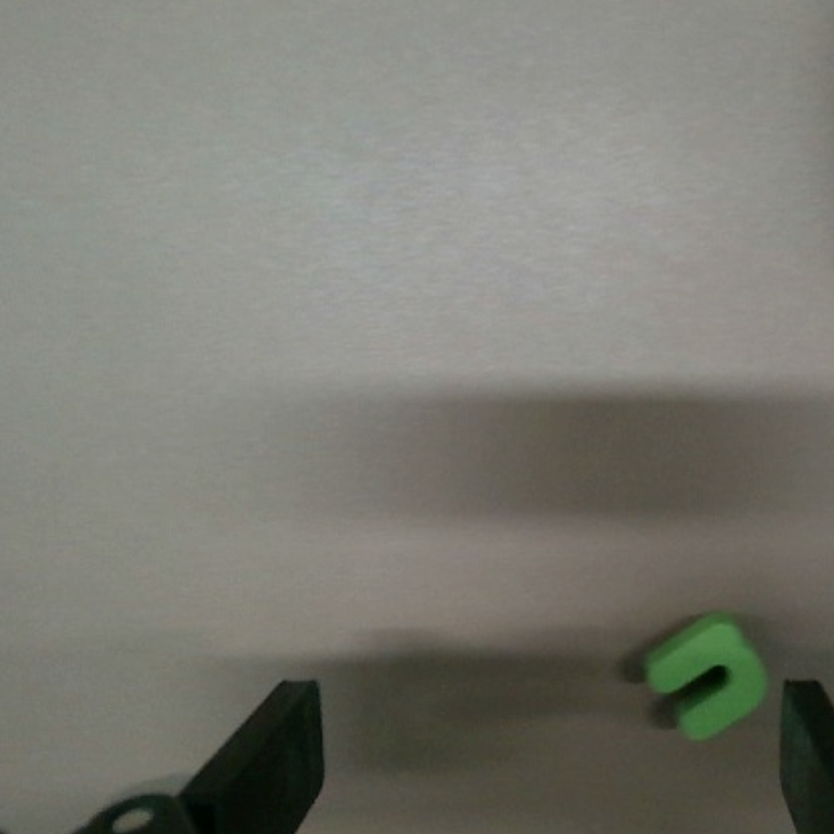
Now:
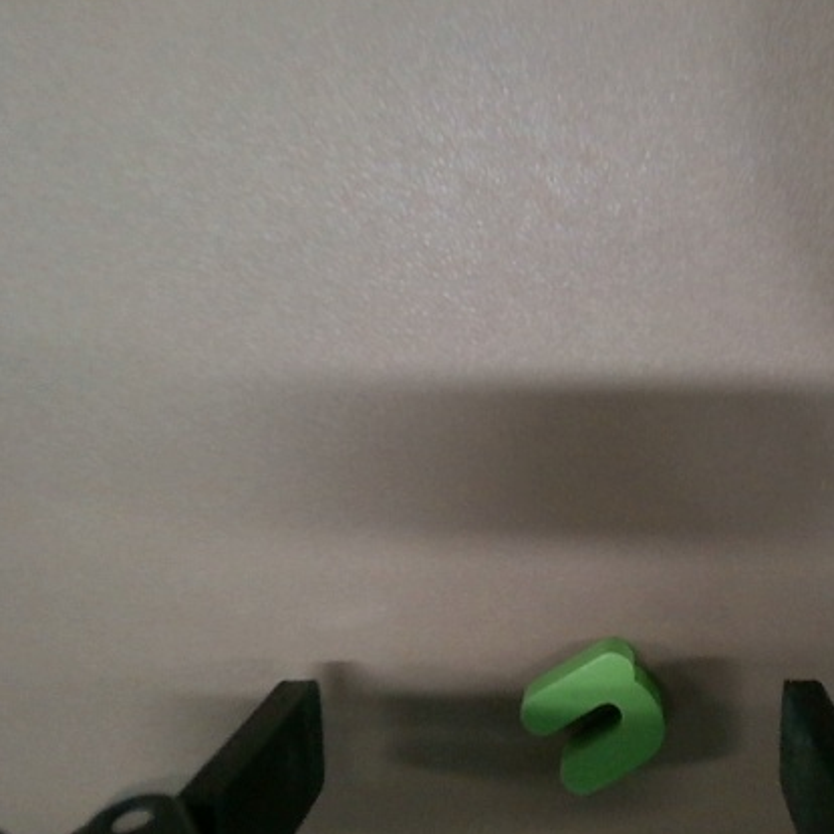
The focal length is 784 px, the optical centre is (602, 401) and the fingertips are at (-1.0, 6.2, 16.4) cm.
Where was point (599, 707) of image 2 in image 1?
[712, 668]
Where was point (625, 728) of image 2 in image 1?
[733, 685]
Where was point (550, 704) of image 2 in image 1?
[674, 667]
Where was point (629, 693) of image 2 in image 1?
[736, 657]
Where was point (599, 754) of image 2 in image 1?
[711, 707]
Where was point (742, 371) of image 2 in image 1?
[774, 372]
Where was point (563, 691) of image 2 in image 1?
[683, 656]
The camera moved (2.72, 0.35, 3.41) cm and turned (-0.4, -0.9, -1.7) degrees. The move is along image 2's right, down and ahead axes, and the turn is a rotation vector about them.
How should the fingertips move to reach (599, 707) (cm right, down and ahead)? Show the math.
Same point in image 1: (712, 668)
Lens distortion: small
With the camera's turn undone = (712, 668) rotated by (0.4, 0.9, 1.7) degrees = (716, 666)
Parallax in x = 716 − 599 = 117 px
Pixels from centre = 716 − 602 = 114 px
Depth = (focal length × move right − pixels from centre × move ahead) / parallax = (784 × 2.72 − 114 × 3.41) / 117 = (2132.48 − 388.74) / 117 = 1743.74 / 117 = 14.9 cm
Right of the camera = (x − centre x) × depth / focal length = (599 − 602) × 14.9 / 784 = -0.1 cm
Down from the camera = (y − centre y) × depth / focal length = (707 − 401) × 14.9 / 784 = 5.8 cm
From the fingertips = (right, down, depth) − fingertips = (-0.1, 5.8, 14.9) − (-1.0, 6.2, 16.4) = (0.9, -0.4, -1.5) cm
If I closed now, would that point be between the fingertips? yes
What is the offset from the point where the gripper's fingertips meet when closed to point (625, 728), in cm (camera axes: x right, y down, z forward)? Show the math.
Same point in image 1: (733, 685)
Lens distortion: small
With the camera's turn undone = (733, 685) rotated by (0.4, 0.9, 1.7) degrees = (737, 684)
Parallax in x = 737 − 625 = 112 px
Pixels from centre = 737 − 602 = 135 px
Depth = (focal length × move right − pixels from centre × move ahead) / parallax = (784 × 2.72 − 135 × 3.41) / 112 = (2132.48 − 460.35) / 112 = 1672.13 / 112 = 14.9 cm
Right of the camera = (x − centre x) × depth / focal length = (625 − 602) × 14.9 / 784 = 0.4 cm
Down from the camera = (y − centre y) × depth / focal length = (728 − 401) × 14.9 / 784 = 6.2 cm
From the fingertips = (right, down, depth) − fingertips = (0.4, 6.2, 14.9) − (-1.0, 6.2, 16.4) = (1.4, 0.0, -1.5) cm
If I closed now, would that point be between the fingertips? yes
